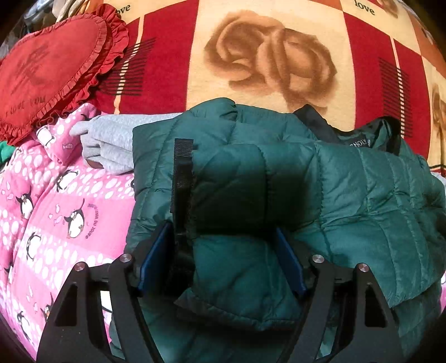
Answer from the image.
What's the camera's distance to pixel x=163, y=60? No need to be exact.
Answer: roughly 22 cm
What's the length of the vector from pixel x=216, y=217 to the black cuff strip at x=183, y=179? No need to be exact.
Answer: roughly 3 cm
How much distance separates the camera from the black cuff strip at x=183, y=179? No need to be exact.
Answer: roughly 9 cm
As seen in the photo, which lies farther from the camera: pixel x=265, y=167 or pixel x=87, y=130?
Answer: pixel x=87, y=130
